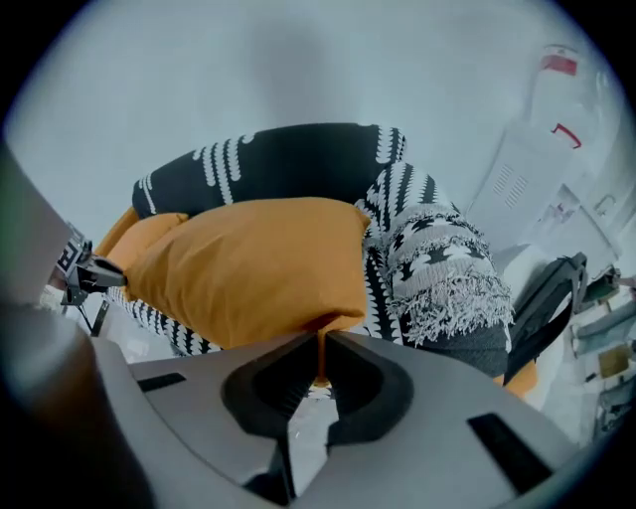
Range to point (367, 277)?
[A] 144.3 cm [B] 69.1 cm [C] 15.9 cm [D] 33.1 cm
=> D
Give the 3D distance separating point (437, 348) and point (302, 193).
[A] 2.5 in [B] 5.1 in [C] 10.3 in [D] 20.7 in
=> D
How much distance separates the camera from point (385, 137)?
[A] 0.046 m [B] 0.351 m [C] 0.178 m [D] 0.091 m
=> B
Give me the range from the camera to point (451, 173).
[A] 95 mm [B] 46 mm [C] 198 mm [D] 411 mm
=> D
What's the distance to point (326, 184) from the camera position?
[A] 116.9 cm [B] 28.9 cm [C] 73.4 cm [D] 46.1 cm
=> D
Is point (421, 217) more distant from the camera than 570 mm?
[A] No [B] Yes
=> A
